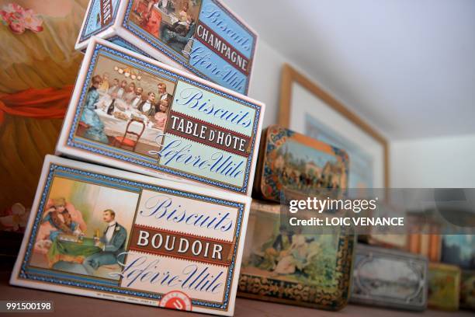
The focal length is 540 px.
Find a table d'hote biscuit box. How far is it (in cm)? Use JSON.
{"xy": [160, 121], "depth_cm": 57.0}
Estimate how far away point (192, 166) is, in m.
0.58
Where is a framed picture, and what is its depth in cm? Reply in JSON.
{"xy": [334, 128], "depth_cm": 114.4}
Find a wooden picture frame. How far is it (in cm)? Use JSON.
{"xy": [332, 104], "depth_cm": 114.4}
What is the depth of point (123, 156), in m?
0.55
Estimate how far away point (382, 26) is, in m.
0.89
